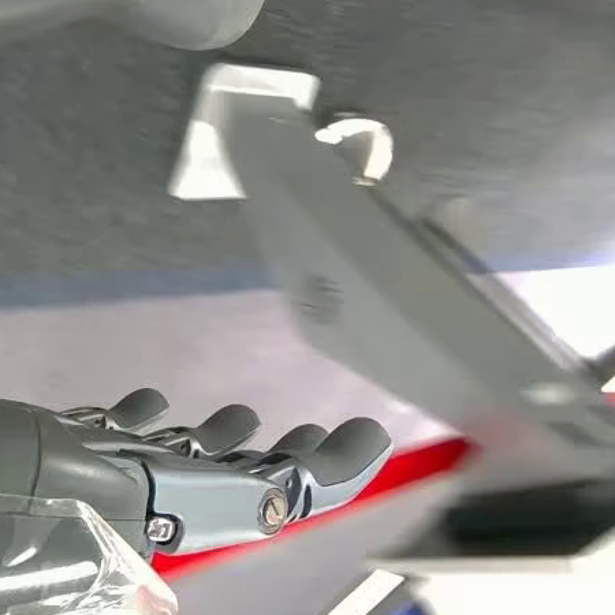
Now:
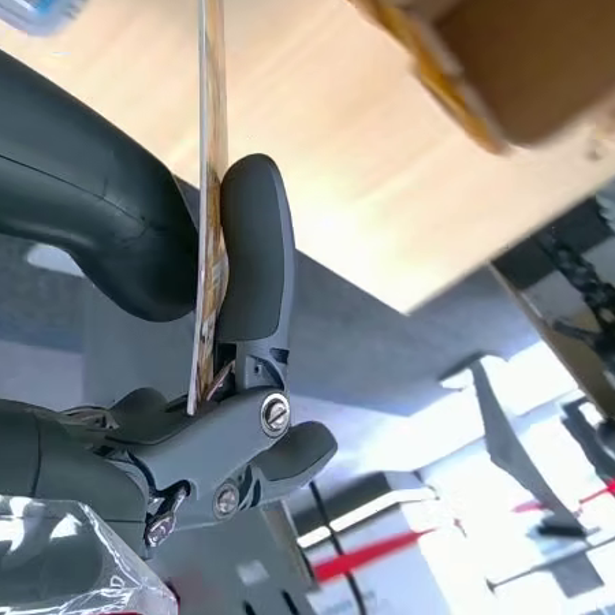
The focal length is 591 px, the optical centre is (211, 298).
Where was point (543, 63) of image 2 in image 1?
out of view
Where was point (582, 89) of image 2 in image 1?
out of view
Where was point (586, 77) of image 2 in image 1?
out of view
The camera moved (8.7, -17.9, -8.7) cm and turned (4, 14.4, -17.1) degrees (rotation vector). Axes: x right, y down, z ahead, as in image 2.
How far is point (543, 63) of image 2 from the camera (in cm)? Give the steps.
In image 1: out of view, so can't triangulate
Depth by eye ≈ 17.6 cm
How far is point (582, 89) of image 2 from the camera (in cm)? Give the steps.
In image 1: out of view, so can't triangulate
Depth by eye ≈ 16.8 cm
